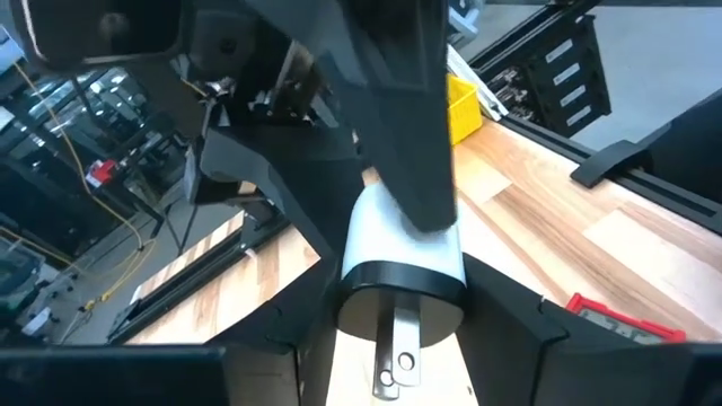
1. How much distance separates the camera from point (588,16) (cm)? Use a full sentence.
The camera sees point (588,16) at a depth of 56.1cm.
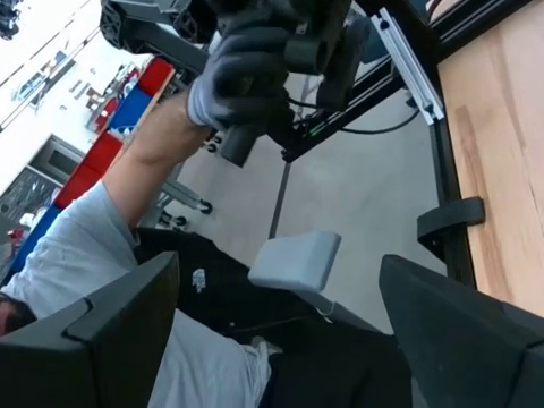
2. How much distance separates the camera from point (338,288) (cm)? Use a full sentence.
The camera sees point (338,288) at a depth of 168.4cm.
